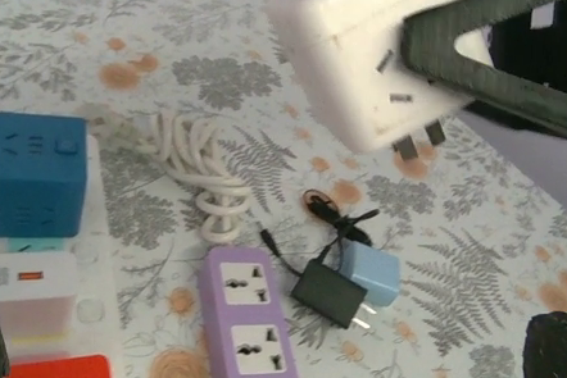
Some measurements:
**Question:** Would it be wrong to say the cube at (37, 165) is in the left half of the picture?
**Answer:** no

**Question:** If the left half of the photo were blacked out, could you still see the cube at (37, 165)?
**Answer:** no

